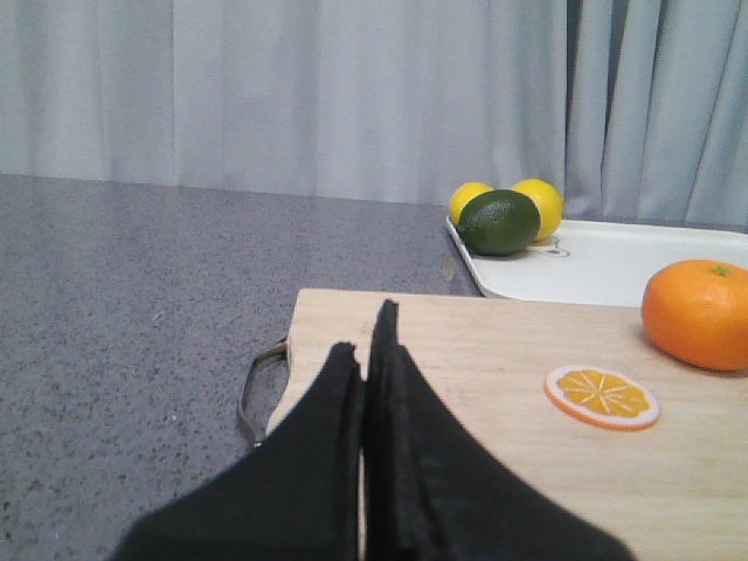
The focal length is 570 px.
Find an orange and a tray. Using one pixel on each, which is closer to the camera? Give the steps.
Orange: at (694, 303), depth: about 33.9 cm
Tray: at (590, 262), depth: about 58.4 cm
Comparison: 33.9 < 58.4
Closer to the camera: orange
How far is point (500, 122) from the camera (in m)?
0.76
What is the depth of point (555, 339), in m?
0.37
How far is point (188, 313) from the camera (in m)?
0.40
